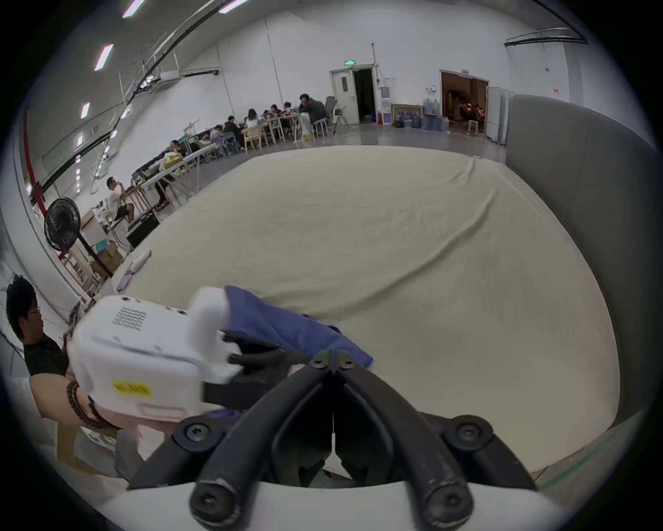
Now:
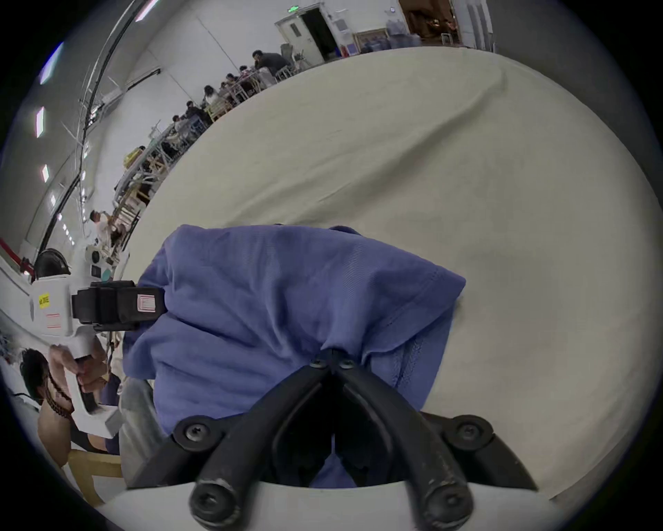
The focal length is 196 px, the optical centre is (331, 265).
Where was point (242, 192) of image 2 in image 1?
[277, 270]
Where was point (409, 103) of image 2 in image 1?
[395, 241]
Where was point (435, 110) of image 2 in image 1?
[407, 253]
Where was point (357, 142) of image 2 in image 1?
[353, 267]
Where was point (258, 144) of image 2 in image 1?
[290, 229]
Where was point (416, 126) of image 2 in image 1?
[390, 265]
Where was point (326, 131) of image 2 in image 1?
[338, 248]
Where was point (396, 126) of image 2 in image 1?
[379, 262]
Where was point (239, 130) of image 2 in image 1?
[274, 195]
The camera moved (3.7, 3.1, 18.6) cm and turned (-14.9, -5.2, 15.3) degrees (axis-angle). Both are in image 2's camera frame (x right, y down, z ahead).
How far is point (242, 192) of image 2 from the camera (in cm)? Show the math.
Match in image 1: (277, 270)
Lens distortion: too large to triangulate
Depth by eye ≈ 25.4 cm
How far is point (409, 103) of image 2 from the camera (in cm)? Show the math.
Match in image 1: (395, 241)
Lens distortion: too large to triangulate
Depth by eye ≈ 21.1 cm
